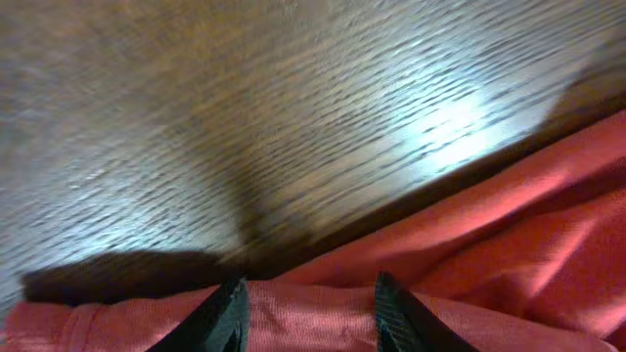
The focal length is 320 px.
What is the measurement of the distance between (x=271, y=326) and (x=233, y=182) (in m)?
0.046

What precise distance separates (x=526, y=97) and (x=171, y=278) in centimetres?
12.6

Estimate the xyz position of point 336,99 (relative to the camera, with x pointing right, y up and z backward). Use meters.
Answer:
(0.006, 0.020, -0.082)

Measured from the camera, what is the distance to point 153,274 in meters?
0.098

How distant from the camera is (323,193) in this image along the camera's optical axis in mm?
98

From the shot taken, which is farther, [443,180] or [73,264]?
[443,180]

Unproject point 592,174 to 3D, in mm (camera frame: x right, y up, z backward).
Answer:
(94, 1, -106)

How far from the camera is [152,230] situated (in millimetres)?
89

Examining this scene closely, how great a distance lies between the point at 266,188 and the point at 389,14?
55mm

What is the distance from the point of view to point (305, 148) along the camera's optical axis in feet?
0.289

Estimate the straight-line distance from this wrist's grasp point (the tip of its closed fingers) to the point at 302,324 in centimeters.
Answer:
1.2

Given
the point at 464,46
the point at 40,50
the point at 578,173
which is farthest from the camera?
the point at 578,173

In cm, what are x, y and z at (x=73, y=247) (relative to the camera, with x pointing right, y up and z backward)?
(-6.5, -1.9, -8.5)

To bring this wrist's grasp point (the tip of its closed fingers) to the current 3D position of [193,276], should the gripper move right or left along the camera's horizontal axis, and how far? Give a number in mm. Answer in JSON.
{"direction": "left", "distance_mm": 38}

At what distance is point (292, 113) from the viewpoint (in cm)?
8.2

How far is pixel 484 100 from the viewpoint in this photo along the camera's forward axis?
95mm

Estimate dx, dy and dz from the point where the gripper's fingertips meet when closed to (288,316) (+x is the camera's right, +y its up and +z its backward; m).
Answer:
(-0.007, -0.009, -0.001)

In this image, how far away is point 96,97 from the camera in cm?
6.7

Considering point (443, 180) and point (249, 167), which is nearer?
point (249, 167)

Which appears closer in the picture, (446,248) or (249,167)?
(249,167)

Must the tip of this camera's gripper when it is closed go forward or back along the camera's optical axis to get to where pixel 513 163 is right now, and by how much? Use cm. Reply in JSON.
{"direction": "forward", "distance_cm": 1.9}

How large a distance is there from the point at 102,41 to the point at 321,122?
5.1 centimetres

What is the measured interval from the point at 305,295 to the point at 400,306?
0.037 metres

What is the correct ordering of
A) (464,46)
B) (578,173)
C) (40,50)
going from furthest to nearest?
(578,173) → (464,46) → (40,50)

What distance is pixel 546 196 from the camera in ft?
0.352

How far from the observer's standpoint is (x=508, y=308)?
0.109 metres

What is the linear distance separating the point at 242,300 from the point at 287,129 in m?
0.049
